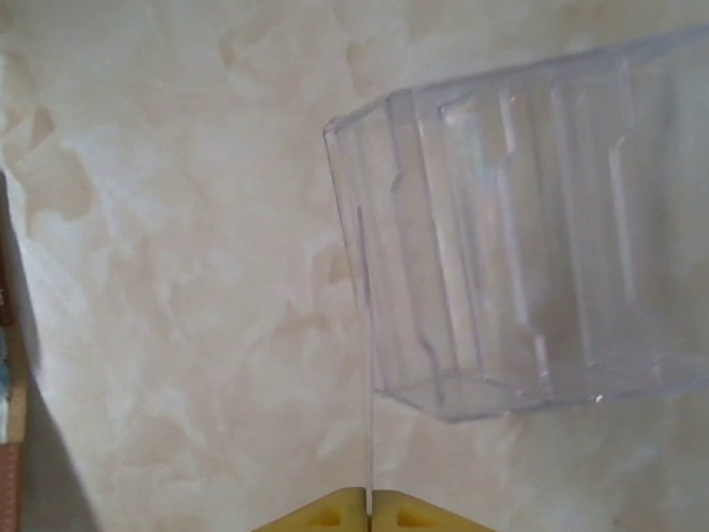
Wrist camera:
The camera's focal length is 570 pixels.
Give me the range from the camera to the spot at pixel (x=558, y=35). about 21.6 cm
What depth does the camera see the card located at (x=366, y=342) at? about 22.1 cm
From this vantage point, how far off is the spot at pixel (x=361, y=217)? about 21.7 cm
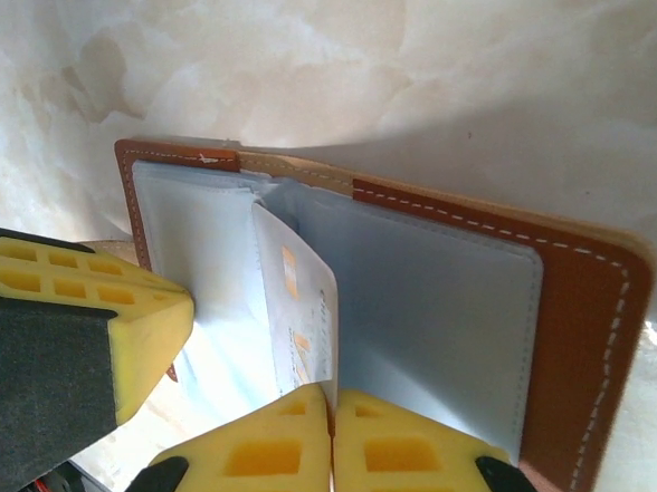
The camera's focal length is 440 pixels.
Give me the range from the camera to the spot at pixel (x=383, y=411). about 7.8 cm
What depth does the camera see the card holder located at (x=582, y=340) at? about 8.7 cm
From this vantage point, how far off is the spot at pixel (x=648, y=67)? about 7.0 cm
